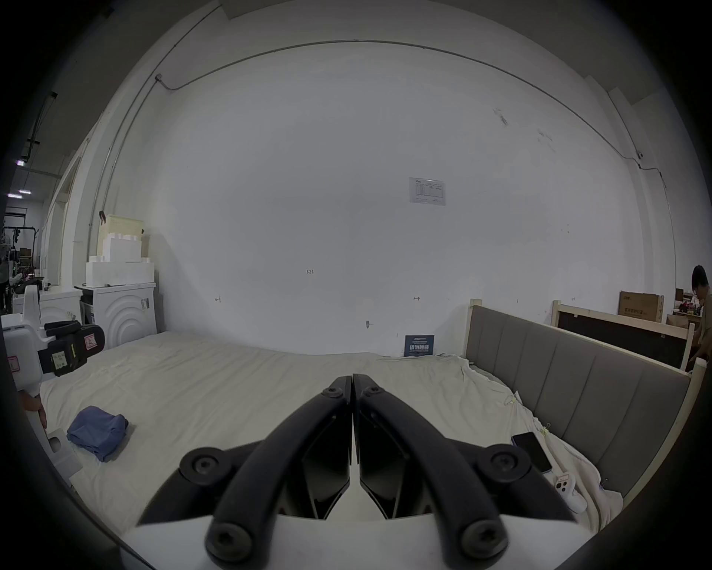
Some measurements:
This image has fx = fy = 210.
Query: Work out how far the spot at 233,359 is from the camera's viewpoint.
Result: 91.4 centimetres
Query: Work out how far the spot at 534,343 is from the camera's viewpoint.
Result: 52.7 centimetres
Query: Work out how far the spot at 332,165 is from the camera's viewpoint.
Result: 113.1 centimetres
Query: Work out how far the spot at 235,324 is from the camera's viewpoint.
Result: 119.6 centimetres
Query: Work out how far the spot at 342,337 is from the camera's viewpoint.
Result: 118.3 centimetres
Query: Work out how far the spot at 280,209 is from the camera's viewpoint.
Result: 115.3 centimetres
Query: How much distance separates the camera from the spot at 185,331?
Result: 119.3 centimetres
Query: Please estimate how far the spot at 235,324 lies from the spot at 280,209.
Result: 77.8 centimetres
